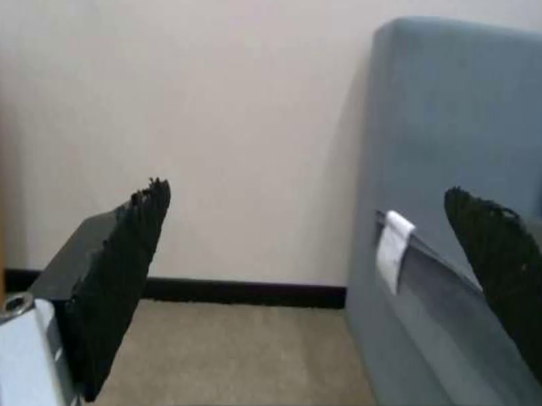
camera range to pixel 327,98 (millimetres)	820
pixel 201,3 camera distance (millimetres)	762
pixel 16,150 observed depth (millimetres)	780
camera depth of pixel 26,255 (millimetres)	822
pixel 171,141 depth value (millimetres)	809
